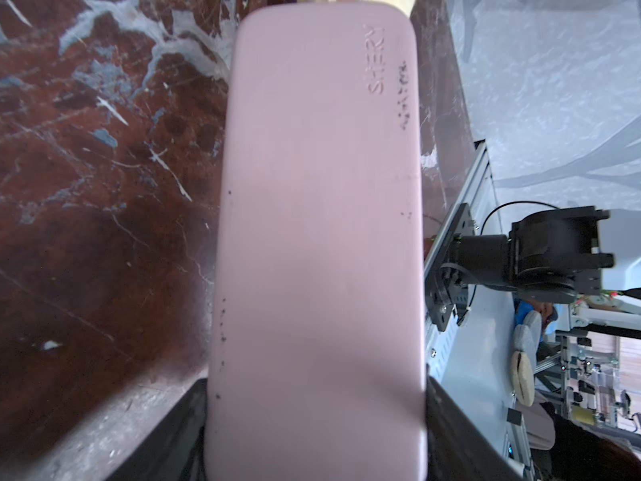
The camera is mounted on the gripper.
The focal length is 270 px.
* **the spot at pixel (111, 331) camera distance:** 11.0 centimetres
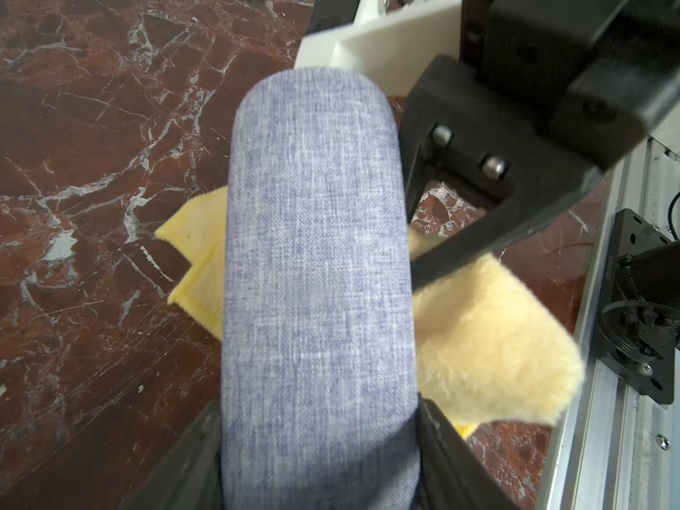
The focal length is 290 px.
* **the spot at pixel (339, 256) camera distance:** 8.4 centimetres
